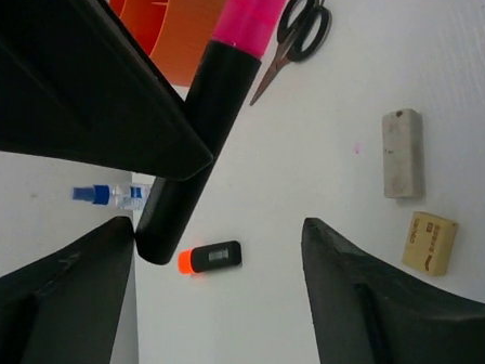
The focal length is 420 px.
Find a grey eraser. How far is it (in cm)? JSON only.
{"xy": [404, 156], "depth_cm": 25.5}
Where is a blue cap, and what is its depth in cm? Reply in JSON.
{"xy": [95, 194], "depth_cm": 46.5}
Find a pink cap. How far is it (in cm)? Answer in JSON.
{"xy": [249, 17], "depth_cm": 12.2}
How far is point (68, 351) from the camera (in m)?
0.09
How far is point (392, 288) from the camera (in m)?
0.08
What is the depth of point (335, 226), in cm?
30.9
